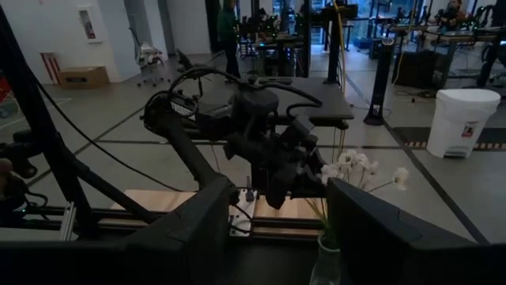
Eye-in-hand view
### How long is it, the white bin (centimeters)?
63

